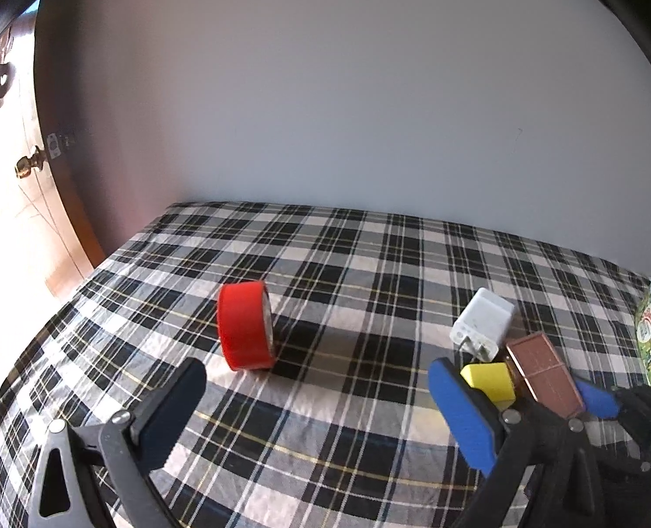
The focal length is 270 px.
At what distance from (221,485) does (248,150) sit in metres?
0.365

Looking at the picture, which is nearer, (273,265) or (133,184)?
(273,265)

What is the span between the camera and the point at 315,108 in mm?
280

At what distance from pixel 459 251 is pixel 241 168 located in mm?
302

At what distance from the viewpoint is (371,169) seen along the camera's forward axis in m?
0.306

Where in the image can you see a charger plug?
(484, 324)

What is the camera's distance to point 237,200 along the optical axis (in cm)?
38.5

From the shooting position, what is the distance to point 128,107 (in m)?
0.324

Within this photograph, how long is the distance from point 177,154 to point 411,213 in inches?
14.55

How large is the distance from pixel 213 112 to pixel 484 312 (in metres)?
0.393

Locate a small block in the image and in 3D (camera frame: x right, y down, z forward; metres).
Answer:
(490, 381), at (0.089, 0.060, 0.112)

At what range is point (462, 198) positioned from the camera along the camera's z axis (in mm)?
289

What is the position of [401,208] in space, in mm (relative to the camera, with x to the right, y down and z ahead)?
(94, -71, 322)

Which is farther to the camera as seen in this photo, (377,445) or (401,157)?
(401,157)

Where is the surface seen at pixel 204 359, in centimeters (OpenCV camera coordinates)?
(-8.5, 6.6, 16.6)

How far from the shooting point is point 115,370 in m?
0.151

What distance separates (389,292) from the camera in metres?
0.212

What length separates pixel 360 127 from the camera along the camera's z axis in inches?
11.05

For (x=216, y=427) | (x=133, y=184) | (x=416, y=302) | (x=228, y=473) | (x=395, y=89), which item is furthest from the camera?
(x=133, y=184)

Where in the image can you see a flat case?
(545, 374)
